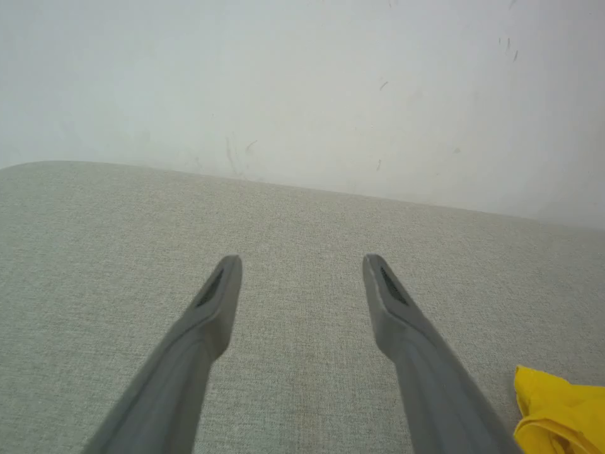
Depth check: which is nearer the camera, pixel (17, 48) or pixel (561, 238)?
Pixel (561, 238).
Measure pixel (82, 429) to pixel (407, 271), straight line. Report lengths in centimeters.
25.7 cm.
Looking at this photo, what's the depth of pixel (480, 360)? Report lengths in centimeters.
21.9 cm.
